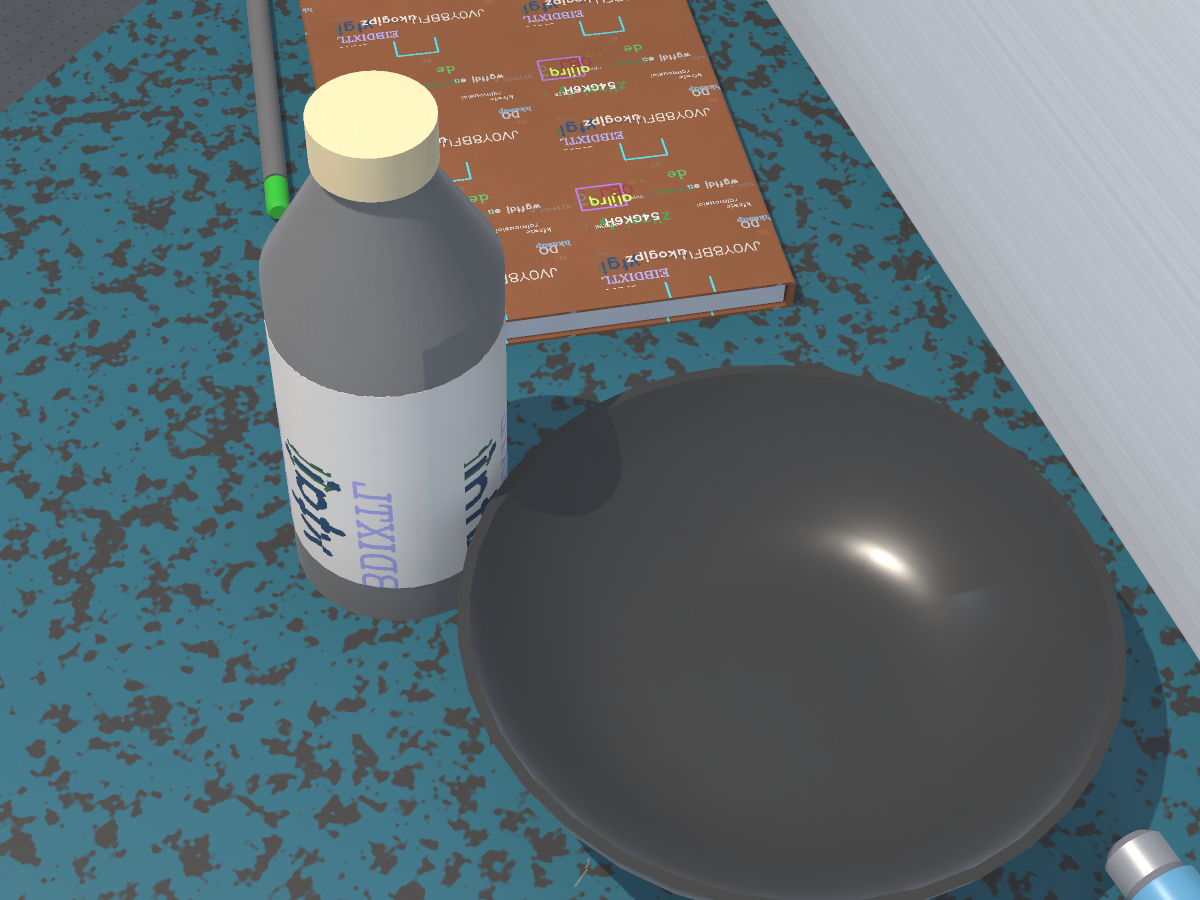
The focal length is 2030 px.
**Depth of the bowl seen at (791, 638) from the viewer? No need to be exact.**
55 centimeters

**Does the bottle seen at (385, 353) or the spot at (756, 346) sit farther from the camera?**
the spot at (756, 346)

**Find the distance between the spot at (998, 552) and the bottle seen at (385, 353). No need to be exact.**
18 centimeters

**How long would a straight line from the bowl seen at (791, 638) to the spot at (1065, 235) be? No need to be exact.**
14 centimeters

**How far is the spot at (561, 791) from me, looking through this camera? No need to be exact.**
49 centimeters

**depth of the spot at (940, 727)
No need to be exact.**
53 centimeters

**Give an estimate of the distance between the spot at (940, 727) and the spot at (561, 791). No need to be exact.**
11 centimeters

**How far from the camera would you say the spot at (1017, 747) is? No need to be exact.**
51 centimeters

